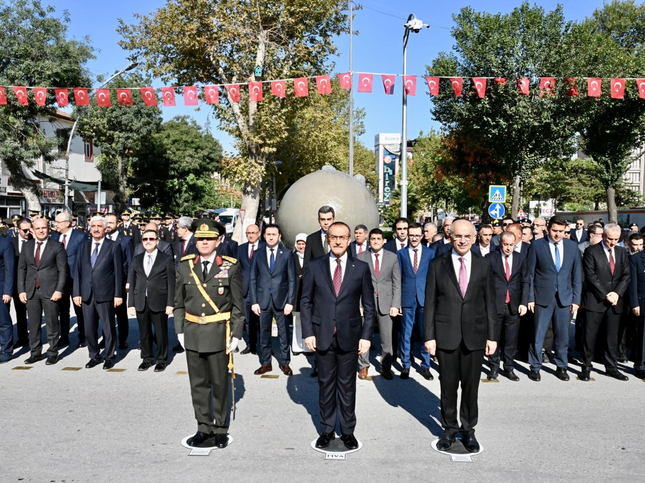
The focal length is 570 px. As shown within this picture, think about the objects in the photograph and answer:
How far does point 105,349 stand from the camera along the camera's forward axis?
25.7 ft

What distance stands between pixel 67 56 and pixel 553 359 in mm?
25216

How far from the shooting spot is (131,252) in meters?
8.99

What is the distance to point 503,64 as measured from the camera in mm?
24028

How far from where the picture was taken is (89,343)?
7.82 m

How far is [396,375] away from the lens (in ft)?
24.3

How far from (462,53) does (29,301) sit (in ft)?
75.2

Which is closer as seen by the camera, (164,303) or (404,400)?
(404,400)

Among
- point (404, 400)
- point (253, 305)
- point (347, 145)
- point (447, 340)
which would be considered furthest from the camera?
point (347, 145)

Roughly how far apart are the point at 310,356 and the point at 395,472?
13.3ft

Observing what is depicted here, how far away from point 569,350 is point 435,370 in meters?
2.69

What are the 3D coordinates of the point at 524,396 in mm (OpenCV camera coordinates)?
(2311, 1772, 6451)

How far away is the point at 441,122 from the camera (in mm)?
27341

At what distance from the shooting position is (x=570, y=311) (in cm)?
738

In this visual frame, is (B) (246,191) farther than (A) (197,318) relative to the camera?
Yes

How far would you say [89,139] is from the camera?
3746 cm

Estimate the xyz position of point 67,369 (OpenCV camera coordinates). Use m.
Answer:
(-3.36, 1.69, 7.59)

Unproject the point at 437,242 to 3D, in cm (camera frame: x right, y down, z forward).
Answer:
(194, 2, 956)

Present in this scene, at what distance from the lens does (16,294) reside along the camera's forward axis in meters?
8.94

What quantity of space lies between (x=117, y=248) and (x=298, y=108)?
1743 cm

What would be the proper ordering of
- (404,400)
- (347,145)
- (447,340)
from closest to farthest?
(447,340), (404,400), (347,145)

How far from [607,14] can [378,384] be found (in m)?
38.3

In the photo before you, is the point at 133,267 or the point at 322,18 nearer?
the point at 133,267
